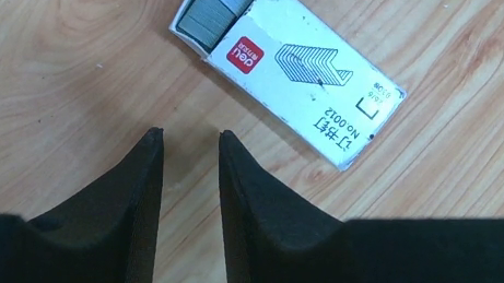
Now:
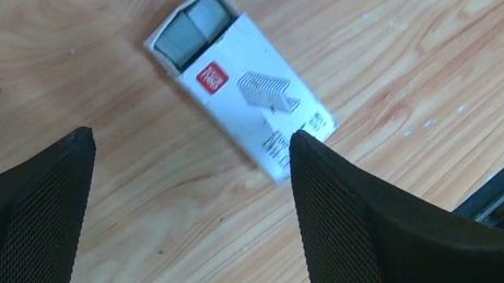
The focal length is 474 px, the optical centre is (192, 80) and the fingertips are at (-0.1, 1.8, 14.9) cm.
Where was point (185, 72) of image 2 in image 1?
[214, 52]
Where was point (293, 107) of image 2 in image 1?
[346, 79]
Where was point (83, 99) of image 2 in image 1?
[122, 114]
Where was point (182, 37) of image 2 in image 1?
[206, 15]
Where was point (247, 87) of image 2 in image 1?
[287, 61]
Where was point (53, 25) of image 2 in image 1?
[74, 44]
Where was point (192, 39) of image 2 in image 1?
[218, 15]
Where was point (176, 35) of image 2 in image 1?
[199, 13]
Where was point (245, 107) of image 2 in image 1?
[289, 84]
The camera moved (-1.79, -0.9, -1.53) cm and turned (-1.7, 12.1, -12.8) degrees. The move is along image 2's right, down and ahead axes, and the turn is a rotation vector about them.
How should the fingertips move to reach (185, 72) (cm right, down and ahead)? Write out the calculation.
In image 1: (214, 52)
Lens distortion: small
Corrected for the turn = (214, 52) rotated by (1.7, -12.1, 12.8) degrees = (121, 32)
Parallax in x = 121 - 185 = -64 px
Pixels from centre = 121 - 192 = -71 px
Depth = (focal length * move right - pixels from centre * move ahead) / parallax = (474 * (-1.79) - (-71) * (-1.53)) / (-64) = (-848.46 - 108.63) / (-64) = -957.09 / (-64) = 15.0 cm
Right of the camera = (x - centre x) * depth / focal length = (185 - 192) * 15.0 / 474 = -0.2 cm
Down from the camera = (y - centre y) * depth / focal length = (72 - 80) * 15.0 / 474 = -0.3 cm
From the fingertips = (right, down, depth) - fingertips = (-0.2, -0.3, 15.0) - (-0.1, 1.8, 14.9) = (-0.1, -2.1, 0.1) cm
Is that point where the fingertips would close? no
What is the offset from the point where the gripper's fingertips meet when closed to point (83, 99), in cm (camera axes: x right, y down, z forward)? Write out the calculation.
In image 1: (122, 114)
Lens distortion: small
Corrected for the turn = (122, 114) rotated by (1.7, -12.1, 12.8) degrees = (11, 73)
Parallax in x = 11 - 83 = -72 px
Pixels from centre = 11 - 192 = -181 px
Depth = (focal length * move right - pixels from centre * move ahead) / parallax = (474 * (-1.79) - (-181) * (-1.53)) / (-72) = (-848.46 - 276.93) / (-72) = -1125.39 / (-72) = 15.6 cm
Right of the camera = (x - centre x) * depth / focal length = (83 - 192) * 15.6 / 474 = -3.6 cm
Down from the camera = (y - centre y) * depth / focal length = (99 - 80) * 15.6 / 474 = 0.6 cm
From the fingertips = (right, down, depth) - fingertips = (-3.6, 0.6, 15.6) - (-0.1, 1.8, 14.9) = (-3.5, -1.2, 0.7) cm
Is that point where the fingertips would close? maybe
